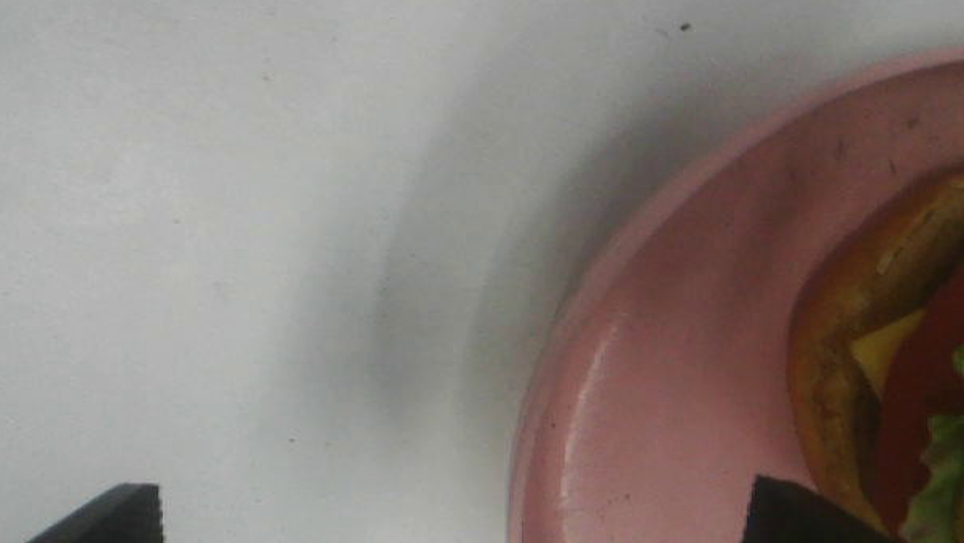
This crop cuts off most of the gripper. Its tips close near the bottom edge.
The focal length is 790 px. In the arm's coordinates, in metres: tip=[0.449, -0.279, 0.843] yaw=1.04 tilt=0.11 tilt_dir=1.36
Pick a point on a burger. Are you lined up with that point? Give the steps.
Burger: at (884, 382)
Going straight down, the gripper lands at: (409, 345)
Offset right in the picture ~ 0.092 m
Offset up in the picture ~ 0.007 m, after correcting for the viewing angle (in raw pixels, the point is below the landing spot)
Picture right, in the arm's axes = (cos(yaw), sin(yaw)) = (cos(1.04), sin(1.04)) = (0.506, 0.862)
Picture up, in the arm's axes = (-sin(yaw), cos(yaw)) = (-0.862, 0.506)
Move = offset right * picture right + offset up * picture up = 0.092 * (0.506, 0.862) + 0.007 * (-0.862, 0.506) = (0.041, 0.083) m
New position = tip + move = (0.449, -0.279) + (0.041, 0.083) = (0.490, -0.196) m
Distance to move = sqrt(0.041**2 + 0.083**2) = 0.093 m
Lined up (within 0.02 m)? 0.093 >= 0.02, so no
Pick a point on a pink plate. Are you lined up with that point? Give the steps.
Pink plate: at (645, 510)
Going straight down, the gripper lands at: (409, 345)
Offset right in the picture ~ 0.065 m
Offset up in the picture ~ -0.049 m
Picture right, in the arm's axes = (cos(yaw), sin(yaw)) = (cos(1.04), sin(1.04)) = (0.506, 0.862)
Picture up, in the arm's axes = (-sin(yaw), cos(yaw)) = (-0.862, 0.506)
Move = offset right * picture right + offset up * picture up = 0.065 * (0.506, 0.862) + (-0.049) * (-0.862, 0.506) = (0.075, 0.031) m
New position = tip + move = (0.449, -0.279) + (0.075, 0.031) = (0.524, -0.248) m
Distance to move = sqrt(0.075**2 + 0.031**2) = 0.081 m
Lined up (within 0.02 m)? 0.081 >= 0.02, so no
